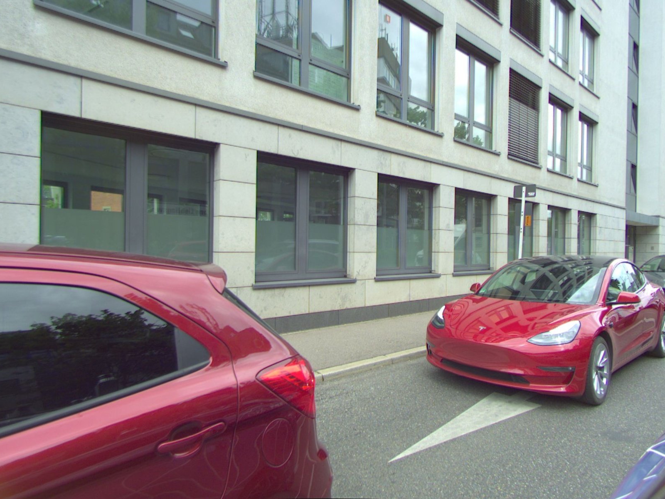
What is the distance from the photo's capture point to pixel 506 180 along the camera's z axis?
1140 cm

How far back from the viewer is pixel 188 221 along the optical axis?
584cm

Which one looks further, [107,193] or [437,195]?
[437,195]

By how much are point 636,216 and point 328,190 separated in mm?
16546

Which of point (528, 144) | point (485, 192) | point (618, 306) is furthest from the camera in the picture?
point (528, 144)

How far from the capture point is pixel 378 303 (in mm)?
8090

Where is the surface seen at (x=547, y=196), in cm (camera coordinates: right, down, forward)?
(683, -161, 1313)

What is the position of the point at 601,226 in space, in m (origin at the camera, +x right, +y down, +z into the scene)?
(10.74, -0.90, 16.55)

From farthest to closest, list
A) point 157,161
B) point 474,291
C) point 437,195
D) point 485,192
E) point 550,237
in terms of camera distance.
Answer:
point 550,237 > point 485,192 > point 437,195 > point 157,161 > point 474,291

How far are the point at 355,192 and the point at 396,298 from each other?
7.45 feet

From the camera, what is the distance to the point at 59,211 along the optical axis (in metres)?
4.80

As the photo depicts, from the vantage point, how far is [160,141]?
549cm

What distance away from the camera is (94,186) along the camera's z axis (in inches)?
199

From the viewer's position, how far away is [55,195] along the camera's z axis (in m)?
4.78

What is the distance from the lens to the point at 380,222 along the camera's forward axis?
837 cm

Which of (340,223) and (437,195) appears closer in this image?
(340,223)

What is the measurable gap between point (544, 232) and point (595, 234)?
526cm

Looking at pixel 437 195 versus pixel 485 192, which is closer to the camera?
pixel 437 195

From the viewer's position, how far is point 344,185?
7.87 meters

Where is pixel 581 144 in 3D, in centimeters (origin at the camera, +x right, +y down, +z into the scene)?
(917, -373, 1521)

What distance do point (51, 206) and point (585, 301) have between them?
243 inches

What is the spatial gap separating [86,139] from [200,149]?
2.16m

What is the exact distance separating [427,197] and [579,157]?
28.5 ft
